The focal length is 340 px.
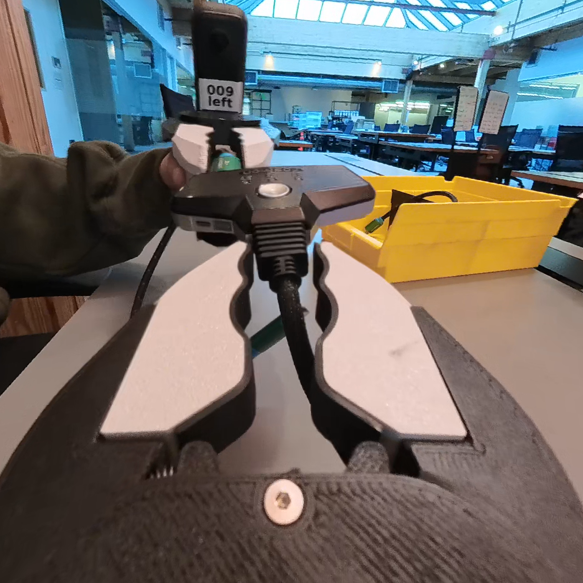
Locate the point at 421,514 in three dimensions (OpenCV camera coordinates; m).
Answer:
(0.019, 0.032, 0.052)

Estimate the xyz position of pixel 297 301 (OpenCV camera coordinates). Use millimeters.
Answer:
(2, 3, 123)

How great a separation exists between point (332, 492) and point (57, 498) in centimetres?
4.4

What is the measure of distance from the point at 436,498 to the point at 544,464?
0.024 metres

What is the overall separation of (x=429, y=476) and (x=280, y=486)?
2.6 centimetres

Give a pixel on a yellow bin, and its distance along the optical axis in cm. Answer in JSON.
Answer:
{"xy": [446, 234], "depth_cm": 40.3}

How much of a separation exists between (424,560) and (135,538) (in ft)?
0.128

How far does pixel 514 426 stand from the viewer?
0.222 ft

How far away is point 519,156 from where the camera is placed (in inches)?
191.00

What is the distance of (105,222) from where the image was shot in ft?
1.067

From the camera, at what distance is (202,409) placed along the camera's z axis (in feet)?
0.225

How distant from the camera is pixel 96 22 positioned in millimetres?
4269

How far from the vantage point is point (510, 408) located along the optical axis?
71 mm

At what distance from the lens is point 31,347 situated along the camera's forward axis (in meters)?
0.311

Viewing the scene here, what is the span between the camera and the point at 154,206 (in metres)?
0.328
